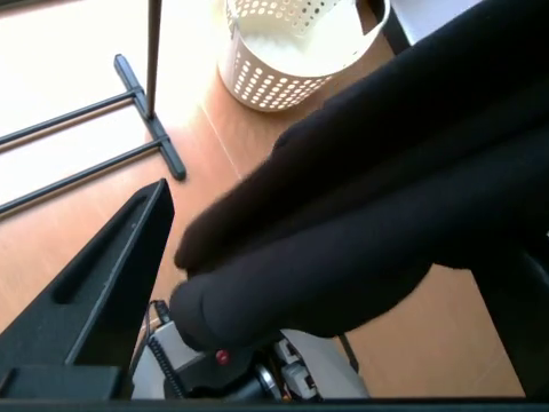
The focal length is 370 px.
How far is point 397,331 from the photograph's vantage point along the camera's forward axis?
129.2cm

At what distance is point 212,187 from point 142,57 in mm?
448

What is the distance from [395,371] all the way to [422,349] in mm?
136

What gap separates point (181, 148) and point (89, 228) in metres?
0.350

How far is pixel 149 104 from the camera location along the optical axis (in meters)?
1.015

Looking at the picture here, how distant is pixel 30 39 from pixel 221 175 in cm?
64.7

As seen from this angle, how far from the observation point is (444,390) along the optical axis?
1.323 m

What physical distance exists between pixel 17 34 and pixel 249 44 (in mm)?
660

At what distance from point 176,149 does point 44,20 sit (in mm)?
507

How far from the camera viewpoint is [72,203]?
1026 mm

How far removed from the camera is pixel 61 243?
3.288 feet

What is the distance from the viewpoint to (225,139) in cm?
121.3

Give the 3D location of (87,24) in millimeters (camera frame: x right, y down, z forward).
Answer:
(-549, -533, 1101)

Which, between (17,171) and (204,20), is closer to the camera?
(17,171)

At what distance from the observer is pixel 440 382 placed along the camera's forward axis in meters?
1.329

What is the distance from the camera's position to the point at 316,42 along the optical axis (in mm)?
1218

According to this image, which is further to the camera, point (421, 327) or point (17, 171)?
point (421, 327)

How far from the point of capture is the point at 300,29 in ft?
4.040

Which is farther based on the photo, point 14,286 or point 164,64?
point 164,64

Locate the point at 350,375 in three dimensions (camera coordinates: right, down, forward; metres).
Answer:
(0.192, 0.430, 0.933)

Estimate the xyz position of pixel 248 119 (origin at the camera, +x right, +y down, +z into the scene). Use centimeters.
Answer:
(-8.6, -28.9, 124.7)
